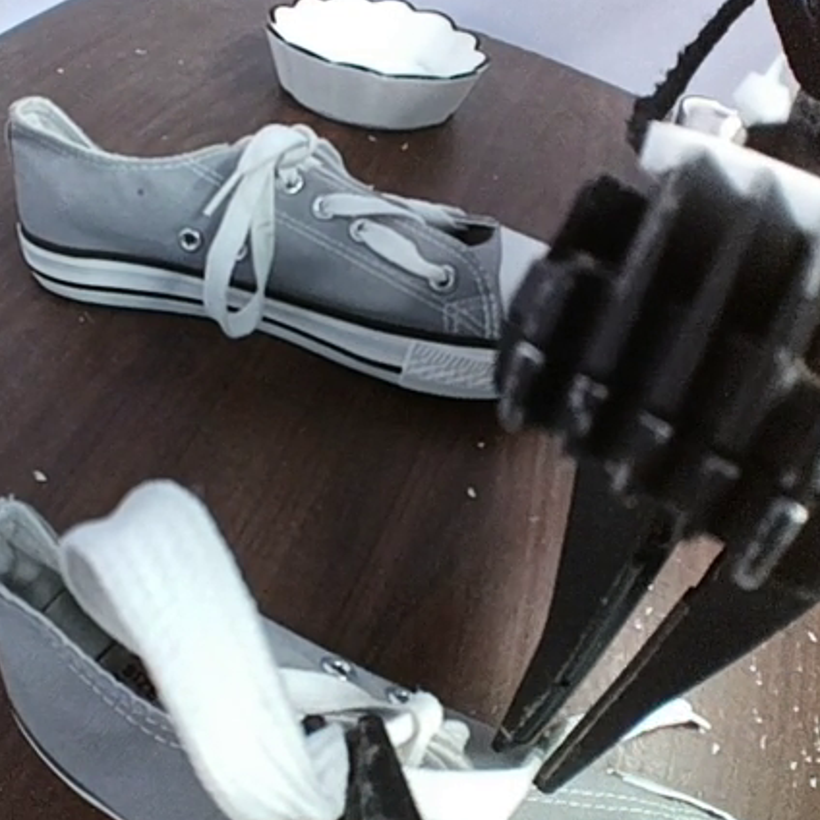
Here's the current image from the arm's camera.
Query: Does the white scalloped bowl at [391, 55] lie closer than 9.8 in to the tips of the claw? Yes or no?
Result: no
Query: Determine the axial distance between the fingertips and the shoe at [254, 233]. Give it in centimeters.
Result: 15.2 cm
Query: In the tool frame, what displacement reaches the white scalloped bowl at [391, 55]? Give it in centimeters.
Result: right: 3.4 cm, up: 14.2 cm, forward: 40.5 cm
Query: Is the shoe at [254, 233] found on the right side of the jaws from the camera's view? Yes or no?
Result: no
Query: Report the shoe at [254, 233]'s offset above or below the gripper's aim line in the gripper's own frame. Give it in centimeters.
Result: up: 5.3 cm
